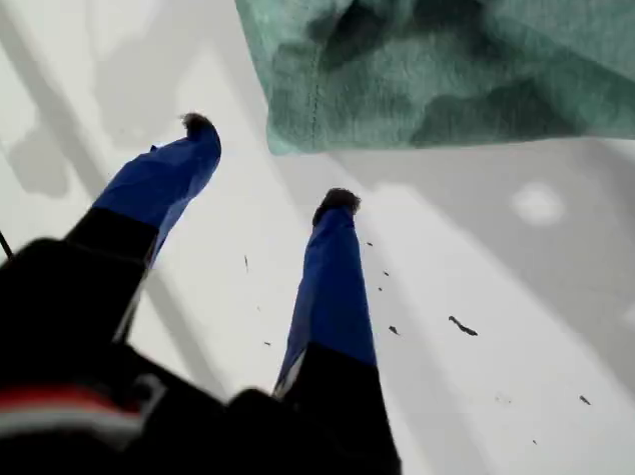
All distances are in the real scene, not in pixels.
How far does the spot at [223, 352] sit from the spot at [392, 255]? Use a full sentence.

The distance of the spot at [392, 255] from the spot at [223, 352] is about 12.9 cm.

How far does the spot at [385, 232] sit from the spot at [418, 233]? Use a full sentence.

The distance of the spot at [418, 233] from the spot at [385, 232] is about 1.2 cm.

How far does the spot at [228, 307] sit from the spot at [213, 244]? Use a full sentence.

The distance of the spot at [213, 244] from the spot at [228, 307] is about 3.4 cm.

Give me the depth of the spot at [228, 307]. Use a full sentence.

The z-distance from the camera to the spot at [228, 307] is 23.6 cm.

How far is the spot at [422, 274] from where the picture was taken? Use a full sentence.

The spot at [422, 274] sits 16.6 cm from the camera.

